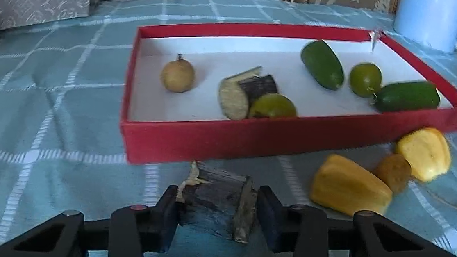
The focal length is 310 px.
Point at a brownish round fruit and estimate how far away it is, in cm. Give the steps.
Position in the image: (178, 77)
Edges: (167, 62), (189, 90)
Apparent size = sqrt((189 - 167)^2 + (90 - 62)^2) = 36 px
Actual size: about 3.0 cm
Distance from the camera = focal length * actual size / apparent size = 310 * 3.0 / 36 = 25.8 cm
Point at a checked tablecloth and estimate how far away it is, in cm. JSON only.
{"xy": [17, 134], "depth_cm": 20.6}
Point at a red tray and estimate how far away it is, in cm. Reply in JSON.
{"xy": [263, 138], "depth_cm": 19.4}
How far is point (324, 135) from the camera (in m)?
0.20
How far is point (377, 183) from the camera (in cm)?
15.6
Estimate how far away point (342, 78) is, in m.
0.28
